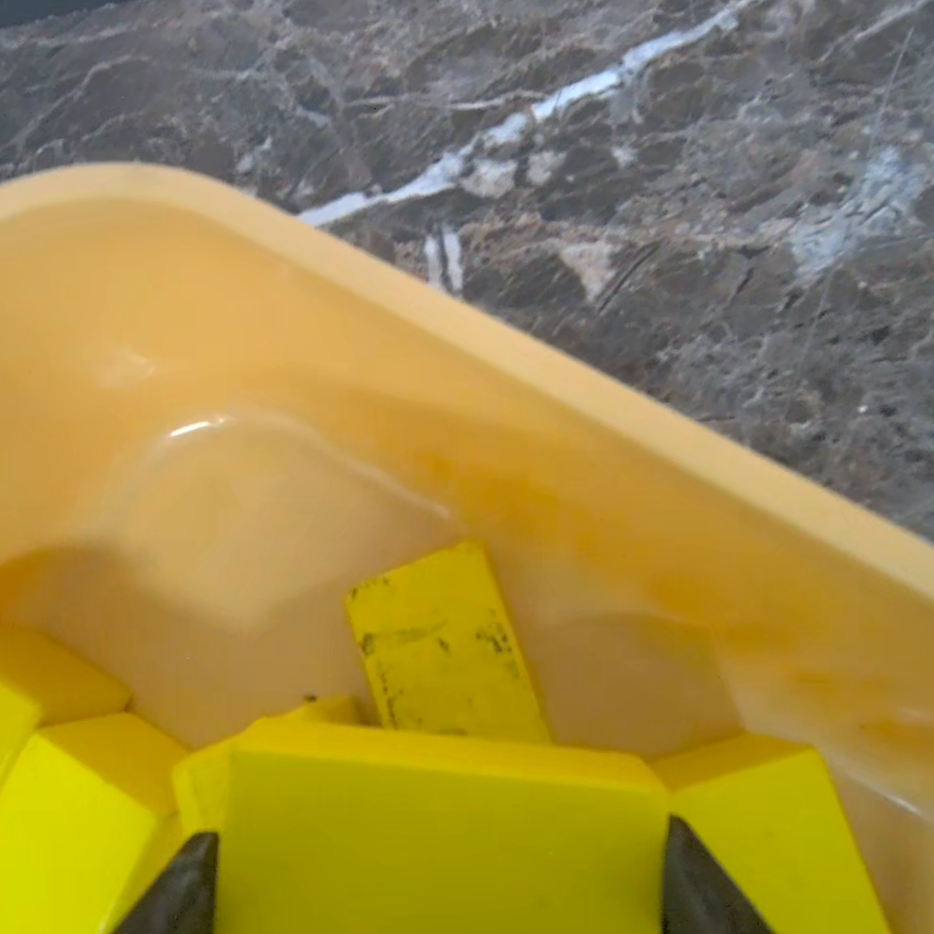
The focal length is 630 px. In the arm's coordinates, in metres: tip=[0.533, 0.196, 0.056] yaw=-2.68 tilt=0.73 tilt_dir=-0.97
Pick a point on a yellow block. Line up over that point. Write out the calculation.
Yellow block: at (440, 904)
Spot straight below the gripper: (437, 856)
Gap right in the picture ≈ 0.002 m
Gap up in the picture ≈ -0.003 m
Picture right, in the arm's axes = (cos(yaw), sin(yaw)) = (cos(-2.68), sin(-2.68)) = (-0.895, -0.445)
Picture up, in the arm's axes = (-sin(yaw), cos(yaw)) = (0.445, -0.895)
Move = gap right × picture right + gap up × picture up = 0.002 × (-0.895, -0.445) + (-0.003) × (0.445, -0.895) = (-0.003, 0.002) m
Goal = tip + move = (0.533, 0.196) + (-0.003, 0.002) = (0.530, 0.198) m
Length of the move = √((-0.003)² + 0.002²) = 0.004 m
Lined up before the move (within 0.02 m)? 0.004 < 0.02, so yes
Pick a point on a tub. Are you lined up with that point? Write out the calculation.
Tub: at (23, 329)
Spot straight below the gripper: (437, 856)
Gap right in the picture ≈ -0.072 m
Gap up in the picture ≈ 0.078 m
Picture right, in the arm's axes = (cos(yaw), sin(yaw)) = (cos(-2.68), sin(-2.68)) = (-0.895, -0.445)
Picture up, in the arm's axes = (-sin(yaw), cos(yaw)) = (0.445, -0.895)
Move = gap right × picture right + gap up × picture up = -0.072 × (-0.895, -0.445) + 0.078 × (0.445, -0.895) = (0.099, -0.038) m
Goal = tip + move = (0.533, 0.196) + (0.099, -0.038) = (0.632, 0.158) m
Length of the move = √(0.099² + (-0.038)²) = 0.106 m
Lined up (within 0.02 m)? 0.106 ≥ 0.02, so no
